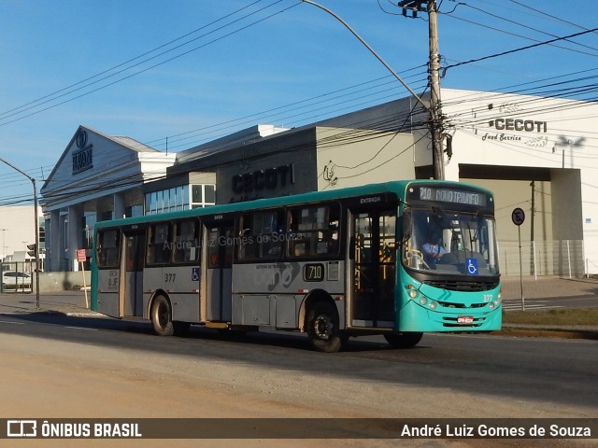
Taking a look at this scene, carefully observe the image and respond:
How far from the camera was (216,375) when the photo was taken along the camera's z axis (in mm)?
13641

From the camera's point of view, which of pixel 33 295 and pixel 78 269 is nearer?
pixel 33 295

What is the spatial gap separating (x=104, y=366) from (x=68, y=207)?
63.2m

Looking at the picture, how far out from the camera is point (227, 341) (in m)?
20.9

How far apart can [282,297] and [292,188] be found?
26392mm

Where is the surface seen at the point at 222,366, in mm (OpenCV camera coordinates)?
(-1333, 2495, 15016)

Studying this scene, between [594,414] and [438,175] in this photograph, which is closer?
[594,414]

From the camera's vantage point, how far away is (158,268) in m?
22.5

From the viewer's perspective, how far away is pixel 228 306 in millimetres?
19891

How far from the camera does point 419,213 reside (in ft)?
51.4

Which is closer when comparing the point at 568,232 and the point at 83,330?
the point at 83,330

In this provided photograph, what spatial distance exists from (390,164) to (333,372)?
31.0 meters

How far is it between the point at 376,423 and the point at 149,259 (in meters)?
14.3

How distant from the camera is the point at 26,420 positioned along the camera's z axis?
926 centimetres

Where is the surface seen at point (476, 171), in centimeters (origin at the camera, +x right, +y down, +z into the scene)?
(1011, -301, 4897)

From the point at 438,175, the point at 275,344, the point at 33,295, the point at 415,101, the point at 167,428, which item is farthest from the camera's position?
the point at 33,295

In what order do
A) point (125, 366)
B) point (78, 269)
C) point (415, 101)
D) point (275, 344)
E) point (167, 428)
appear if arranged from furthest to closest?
point (78, 269) → point (415, 101) → point (275, 344) → point (125, 366) → point (167, 428)

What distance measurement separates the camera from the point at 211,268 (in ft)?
67.5

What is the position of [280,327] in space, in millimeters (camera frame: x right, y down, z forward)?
(-384, 2179, 18094)

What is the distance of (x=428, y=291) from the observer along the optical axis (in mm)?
15414

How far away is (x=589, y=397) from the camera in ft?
35.4

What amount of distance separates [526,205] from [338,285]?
121 ft

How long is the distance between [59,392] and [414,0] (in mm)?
18276
